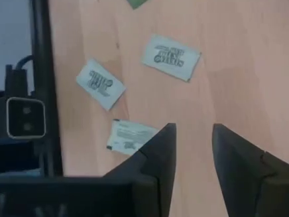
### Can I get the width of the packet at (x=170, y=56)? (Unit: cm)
About 3.7cm

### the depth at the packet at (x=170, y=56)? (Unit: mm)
About 237mm

